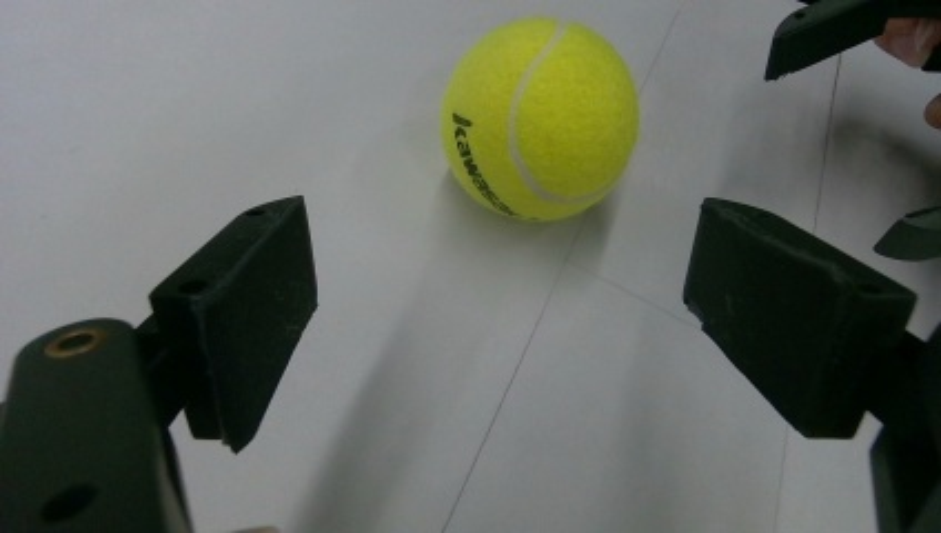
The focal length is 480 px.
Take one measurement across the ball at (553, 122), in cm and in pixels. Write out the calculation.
Physical span ~ 6.1 cm
Edge pixels: (447, 92), (633, 145)
Apparent span = sqrt((633 - 447)**2 + (145 - 92)**2) = 193 px
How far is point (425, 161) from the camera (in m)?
0.19
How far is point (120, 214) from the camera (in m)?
0.16
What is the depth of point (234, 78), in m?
0.20
